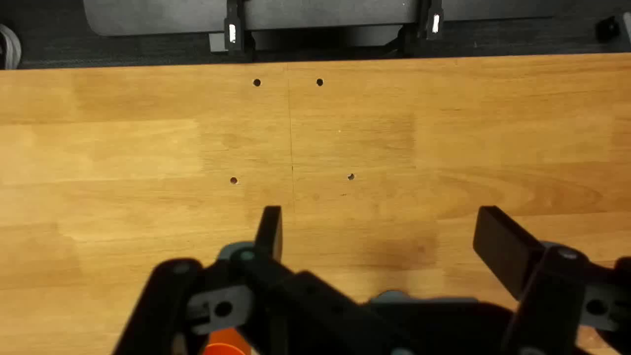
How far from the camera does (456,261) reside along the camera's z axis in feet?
1.743

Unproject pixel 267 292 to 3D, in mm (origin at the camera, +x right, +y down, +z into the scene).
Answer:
(-13, 30, 94)

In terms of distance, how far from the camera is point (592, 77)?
47.9cm

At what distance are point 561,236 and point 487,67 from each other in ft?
0.891

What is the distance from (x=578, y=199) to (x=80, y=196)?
69.4 centimetres

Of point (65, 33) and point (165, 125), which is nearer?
point (165, 125)

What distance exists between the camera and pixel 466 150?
0.495 m

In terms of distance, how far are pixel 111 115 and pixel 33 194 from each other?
157mm

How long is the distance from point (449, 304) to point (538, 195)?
501 millimetres

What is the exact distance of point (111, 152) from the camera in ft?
1.576

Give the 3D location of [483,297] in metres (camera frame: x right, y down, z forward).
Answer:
(0.251, 0.179, 0.546)

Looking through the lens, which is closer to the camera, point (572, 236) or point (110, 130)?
point (110, 130)

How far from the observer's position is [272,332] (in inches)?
3.85

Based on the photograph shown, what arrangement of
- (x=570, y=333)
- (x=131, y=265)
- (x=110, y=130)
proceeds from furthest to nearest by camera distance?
1. (x=131, y=265)
2. (x=110, y=130)
3. (x=570, y=333)

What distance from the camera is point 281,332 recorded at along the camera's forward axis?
96 millimetres

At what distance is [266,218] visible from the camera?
0.143 m

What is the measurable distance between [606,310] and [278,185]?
412 millimetres

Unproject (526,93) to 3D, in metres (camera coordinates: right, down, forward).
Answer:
(0.278, -0.114, 0.480)

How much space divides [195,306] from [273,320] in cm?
2.2

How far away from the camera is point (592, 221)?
524 millimetres

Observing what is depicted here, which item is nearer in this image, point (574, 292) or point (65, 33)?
point (574, 292)

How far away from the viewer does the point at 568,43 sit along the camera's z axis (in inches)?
56.86

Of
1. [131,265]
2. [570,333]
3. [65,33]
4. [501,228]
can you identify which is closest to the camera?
[570,333]
